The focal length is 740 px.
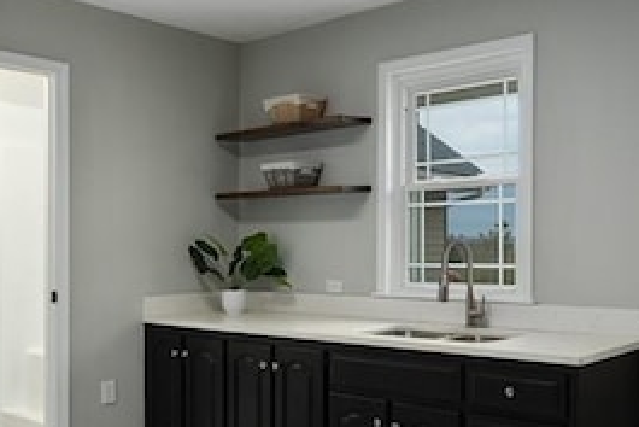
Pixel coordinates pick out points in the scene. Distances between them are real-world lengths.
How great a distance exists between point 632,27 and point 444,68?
1.07 metres

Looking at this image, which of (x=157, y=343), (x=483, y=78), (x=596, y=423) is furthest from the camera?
(x=157, y=343)

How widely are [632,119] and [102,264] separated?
9.63 ft

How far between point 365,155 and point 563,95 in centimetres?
128

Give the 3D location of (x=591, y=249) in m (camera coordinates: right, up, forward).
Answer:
(1.23, -0.16, 3.17)

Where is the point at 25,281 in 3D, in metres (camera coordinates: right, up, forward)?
(-1.84, -0.45, 5.25)

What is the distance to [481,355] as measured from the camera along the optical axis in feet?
9.37

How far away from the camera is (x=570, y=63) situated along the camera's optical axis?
3.28 meters

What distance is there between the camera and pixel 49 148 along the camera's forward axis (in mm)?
4292

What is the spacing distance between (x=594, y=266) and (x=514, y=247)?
1.62 ft

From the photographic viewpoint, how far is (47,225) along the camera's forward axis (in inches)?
170

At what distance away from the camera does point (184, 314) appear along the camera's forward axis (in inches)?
185

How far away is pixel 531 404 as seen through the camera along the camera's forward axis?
2680 mm

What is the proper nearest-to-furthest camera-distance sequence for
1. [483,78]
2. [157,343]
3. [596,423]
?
1. [596,423]
2. [483,78]
3. [157,343]

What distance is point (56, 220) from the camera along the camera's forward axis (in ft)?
14.0

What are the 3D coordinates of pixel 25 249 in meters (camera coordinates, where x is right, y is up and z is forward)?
(-1.83, -0.24, 5.22)

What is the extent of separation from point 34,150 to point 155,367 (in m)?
1.66

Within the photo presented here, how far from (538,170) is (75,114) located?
250 centimetres

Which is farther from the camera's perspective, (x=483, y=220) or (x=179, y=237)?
(x=179, y=237)

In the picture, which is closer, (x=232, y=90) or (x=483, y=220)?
(x=483, y=220)

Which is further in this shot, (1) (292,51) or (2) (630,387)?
(1) (292,51)

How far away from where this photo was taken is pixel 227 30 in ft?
15.8

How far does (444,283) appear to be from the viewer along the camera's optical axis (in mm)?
3678
